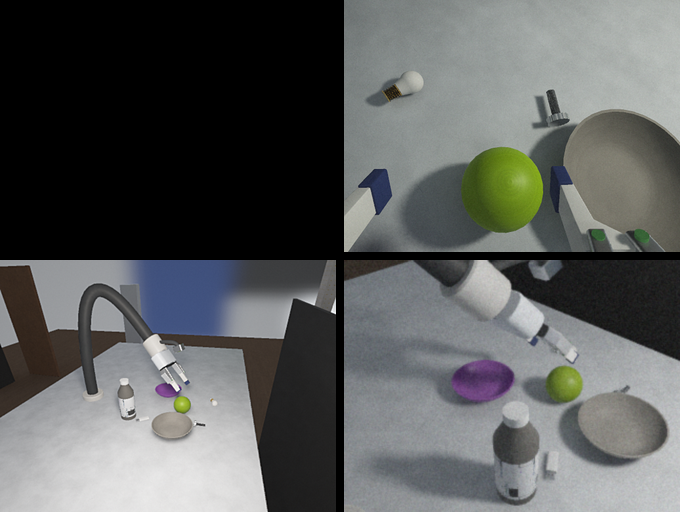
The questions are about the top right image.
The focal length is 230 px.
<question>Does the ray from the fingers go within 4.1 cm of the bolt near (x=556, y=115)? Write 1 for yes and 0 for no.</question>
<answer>0</answer>
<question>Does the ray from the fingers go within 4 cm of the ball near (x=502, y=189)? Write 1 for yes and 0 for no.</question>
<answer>1</answer>
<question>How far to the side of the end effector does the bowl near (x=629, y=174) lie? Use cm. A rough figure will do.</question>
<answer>right by 15</answer>
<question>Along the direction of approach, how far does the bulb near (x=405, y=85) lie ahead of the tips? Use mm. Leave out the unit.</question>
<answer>113</answer>
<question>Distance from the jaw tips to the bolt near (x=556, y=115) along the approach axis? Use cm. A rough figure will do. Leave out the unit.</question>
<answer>11</answer>
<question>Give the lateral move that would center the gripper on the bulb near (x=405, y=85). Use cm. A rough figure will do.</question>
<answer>left by 8</answer>
